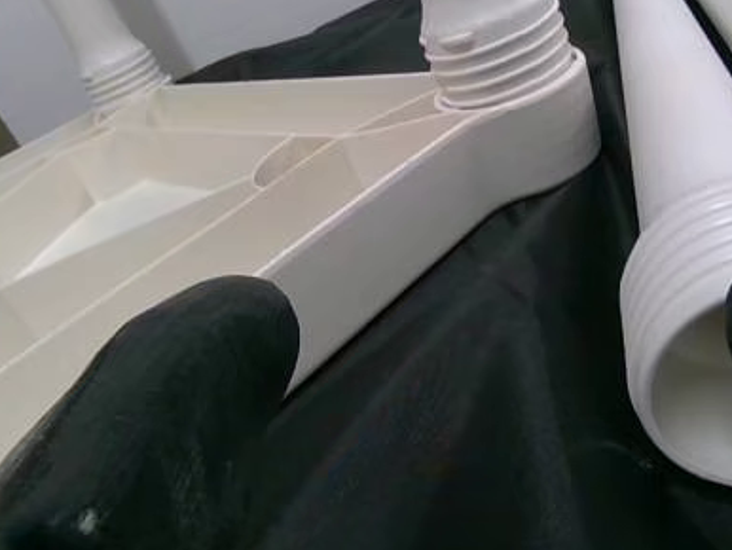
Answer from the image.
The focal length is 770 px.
> What distance separates point (543, 490) from the camera?
(A) 0.21 m
(B) 0.13 m
(B)
> How far is it from point (535, 456) over to point (412, 186)?
(A) 0.10 m
(B) 0.03 m
(C) 0.19 m
(D) 0.05 m
(A)
> Say the depth of point (412, 186).
(A) 0.22 m
(B) 0.15 m
(C) 0.10 m
(A)
> please estimate depth for point (535, 456)
(A) 0.07 m
(B) 0.04 m
(C) 0.14 m
(D) 0.02 m
(C)
> How much depth separates point (554, 366) from point (349, 141)?
(A) 0.10 m
(B) 0.05 m
(C) 0.03 m
(D) 0.01 m
(A)
> Compute the depth of point (439, 110) in camera coordinates.
(A) 0.25 m
(B) 0.37 m
(A)
